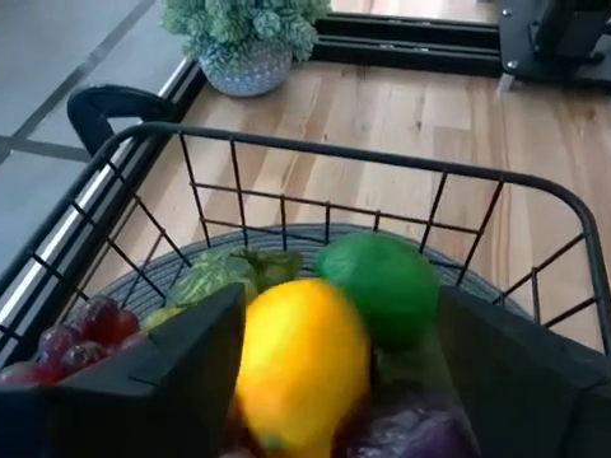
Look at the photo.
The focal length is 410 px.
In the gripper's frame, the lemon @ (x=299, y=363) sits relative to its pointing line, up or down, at 1.5 in down.
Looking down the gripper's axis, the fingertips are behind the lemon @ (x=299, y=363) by 1.0 in.
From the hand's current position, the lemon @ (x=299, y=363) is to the left.
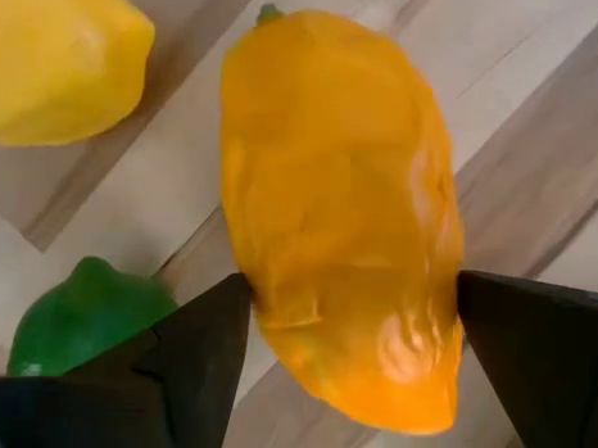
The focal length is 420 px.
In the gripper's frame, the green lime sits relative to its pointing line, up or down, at 0.4 in down.
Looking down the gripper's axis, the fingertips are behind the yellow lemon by 0.5 in.
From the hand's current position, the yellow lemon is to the left.
